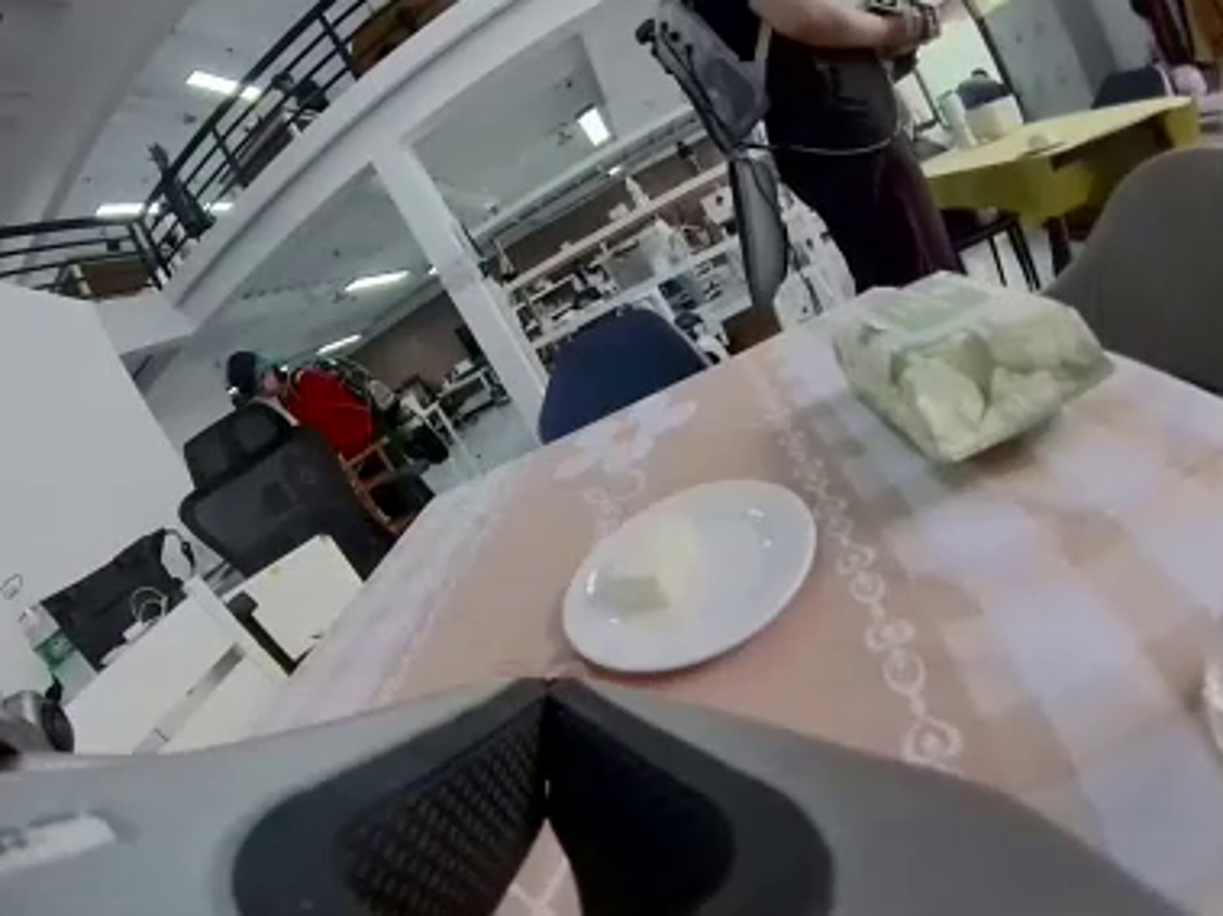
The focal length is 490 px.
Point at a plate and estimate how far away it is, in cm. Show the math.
Position in the image: (692, 572)
Edge pixels: (570, 638), (812, 516)
Size in pixels = sqrt((812 - 570)^2 + (638 - 516)^2) = 271 px
Physical size ≈ 14.6 cm
Distance from the camera = focal length * physical size / size in pixels = 490 * 14.6 / 271 = 26.4 cm
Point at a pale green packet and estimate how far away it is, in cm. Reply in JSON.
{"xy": [976, 362], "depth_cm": 19.0}
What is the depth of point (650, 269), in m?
2.93
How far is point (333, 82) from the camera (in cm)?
283.5
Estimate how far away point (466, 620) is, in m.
0.35
